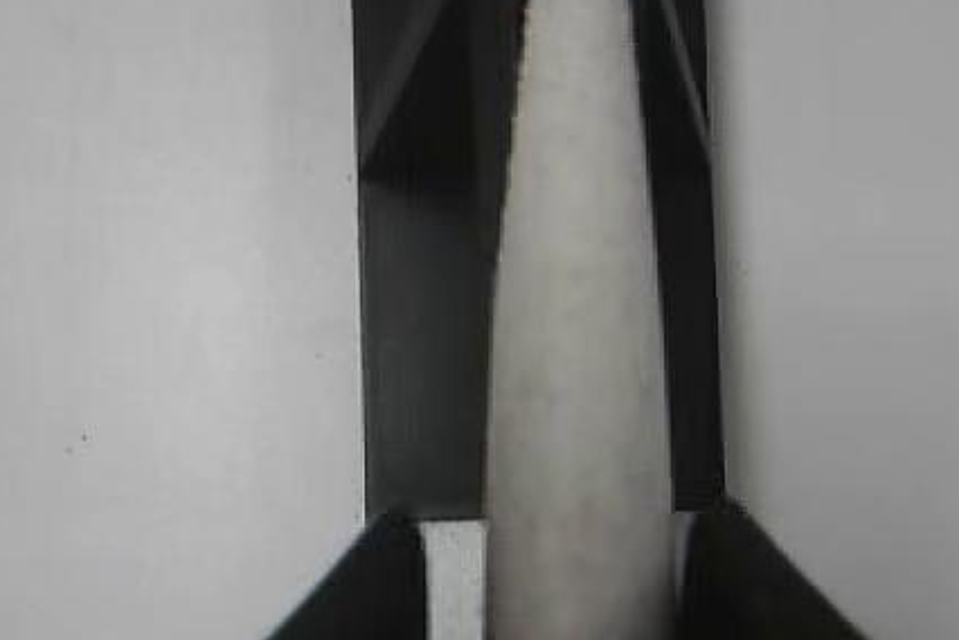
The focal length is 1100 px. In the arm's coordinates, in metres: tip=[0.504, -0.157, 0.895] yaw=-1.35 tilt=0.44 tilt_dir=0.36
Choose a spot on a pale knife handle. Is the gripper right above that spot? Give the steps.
Pale knife handle: pixel (572, 429)
Where the gripper would land: (561, 596)
Gap right in the image ~ 0.002 m
Gap up in the image ~ 0.019 m
Image right, in the arm's axes = (cos(yaw), sin(yaw)) = (cos(-1.35), sin(-1.35)) = (0.219, -0.976)
Image up, in the arm's axes = (-sin(yaw), cos(yaw)) = (0.976, 0.219)
Move = gap right * image right + gap up * image up = 0.002 * (0.219, -0.976) + 0.019 * (0.976, 0.219) = (0.019, 0.002) m
Target = tip + move = (0.504, -0.157) + (0.019, 0.002) = (0.523, -0.155) m
Length of the move = sqrt(0.019**2 + 0.002**2) = 0.019 m
Lined up (within 0.02 m)? 0.019 < 0.02, so yes
